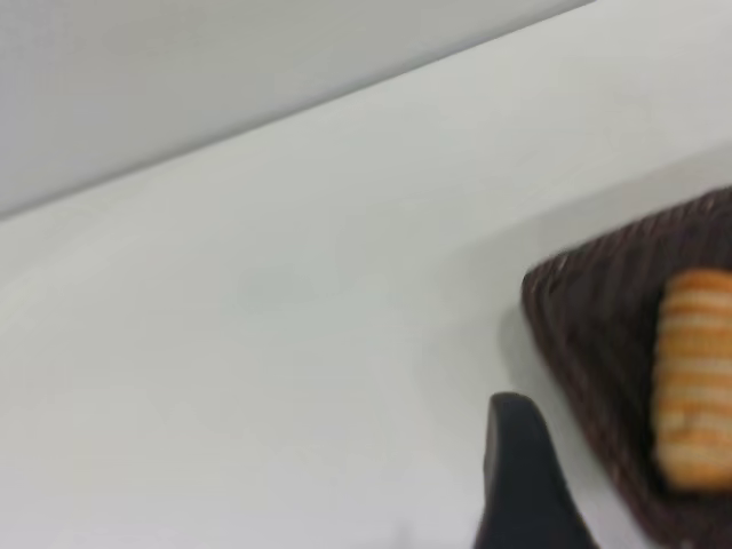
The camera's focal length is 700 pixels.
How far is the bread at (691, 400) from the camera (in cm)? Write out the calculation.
Actual span ≈ 14.9 cm
Opposite edges: (691, 270), (691, 493)
Apparent span = 493 − 270 = 223 px
Depth = focal length × actual span ÷ apparent span = 700 × 14.9 ÷ 223 = 46.8 cm
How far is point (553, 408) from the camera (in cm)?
50.3
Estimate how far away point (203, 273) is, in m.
0.571
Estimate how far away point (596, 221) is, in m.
0.553
